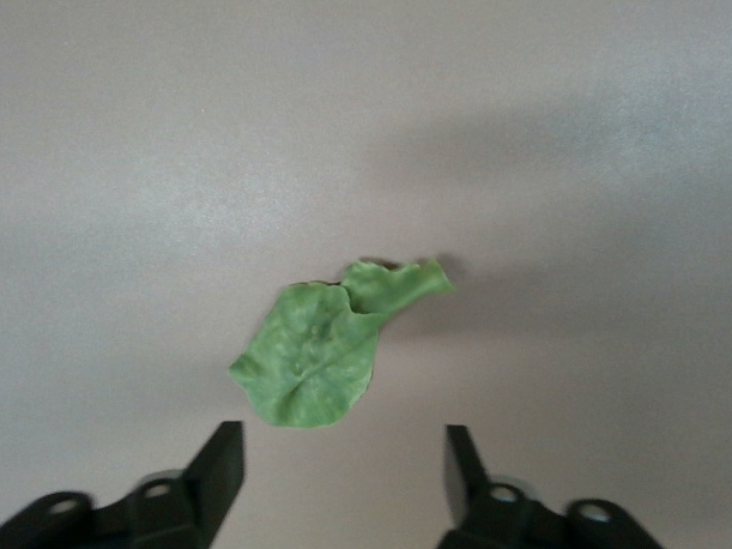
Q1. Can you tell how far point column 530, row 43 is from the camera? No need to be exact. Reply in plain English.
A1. The depth is 241 millimeters.

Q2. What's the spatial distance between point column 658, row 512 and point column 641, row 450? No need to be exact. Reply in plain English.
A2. Close to 47 millimeters.

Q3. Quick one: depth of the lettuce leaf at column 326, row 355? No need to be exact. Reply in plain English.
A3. About 275 millimeters.

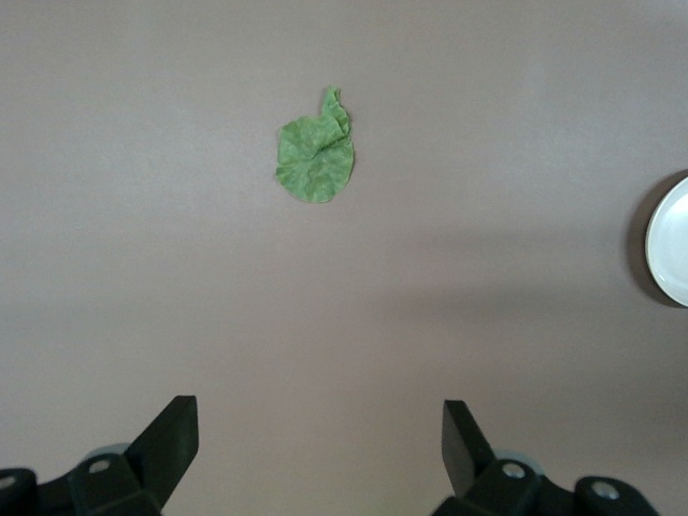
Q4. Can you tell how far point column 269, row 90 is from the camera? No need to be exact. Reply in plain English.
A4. The depth is 552 millimeters.

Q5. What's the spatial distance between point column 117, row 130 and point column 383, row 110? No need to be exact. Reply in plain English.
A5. Close to 360 millimeters.

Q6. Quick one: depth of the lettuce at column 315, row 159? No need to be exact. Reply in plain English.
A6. About 561 millimeters.

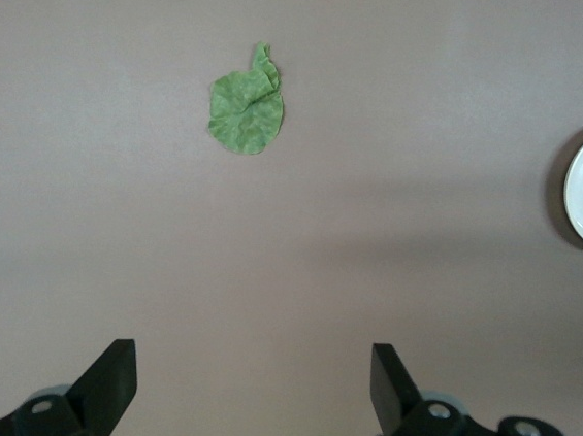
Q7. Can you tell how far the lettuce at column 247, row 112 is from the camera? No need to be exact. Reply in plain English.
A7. The depth is 557 millimeters.

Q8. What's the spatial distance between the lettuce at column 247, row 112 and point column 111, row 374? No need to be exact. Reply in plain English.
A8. Close to 471 millimeters.

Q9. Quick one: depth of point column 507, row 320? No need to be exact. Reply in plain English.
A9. About 624 millimeters.

